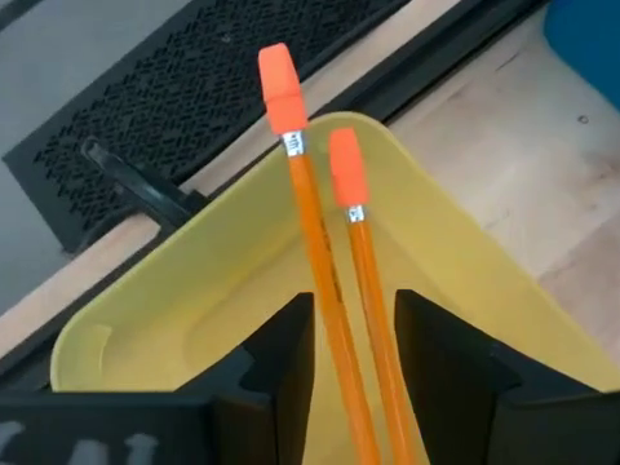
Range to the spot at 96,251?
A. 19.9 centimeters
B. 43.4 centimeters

A.

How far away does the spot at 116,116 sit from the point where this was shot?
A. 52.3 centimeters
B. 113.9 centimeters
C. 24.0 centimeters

A.

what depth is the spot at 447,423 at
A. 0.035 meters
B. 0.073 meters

B.

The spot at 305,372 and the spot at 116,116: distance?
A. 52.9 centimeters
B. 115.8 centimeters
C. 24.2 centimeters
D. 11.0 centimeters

A.

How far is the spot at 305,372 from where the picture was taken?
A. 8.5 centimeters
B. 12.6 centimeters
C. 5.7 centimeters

A.

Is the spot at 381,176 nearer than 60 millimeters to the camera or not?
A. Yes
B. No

B.

